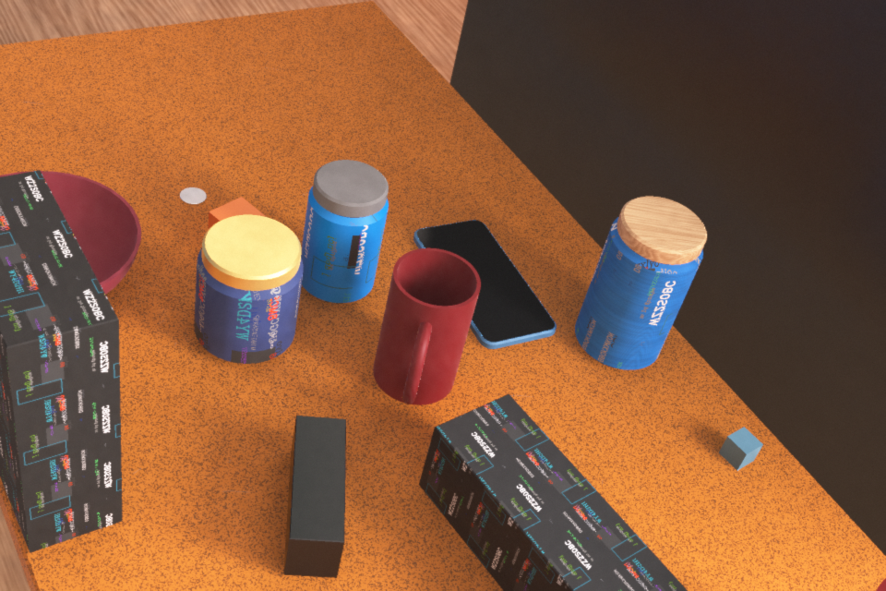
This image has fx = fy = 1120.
please estimate depth for the block at pixel (740, 448)
Answer in a sentence.
Answer: The z-distance from the camera to the block at pixel (740, 448) is 89.6cm.
please estimate depth for the mug at pixel (425, 325)
Answer in a sentence.
Answer: The z-distance from the camera to the mug at pixel (425, 325) is 82.7cm.
please estimate depth for point (115, 204)
Answer in a sentence.
Answer: The z-distance from the camera to point (115, 204) is 93.8cm.
please estimate depth for point (634, 307)
Answer in a sentence.
Answer: The z-distance from the camera to point (634, 307) is 91.2cm.
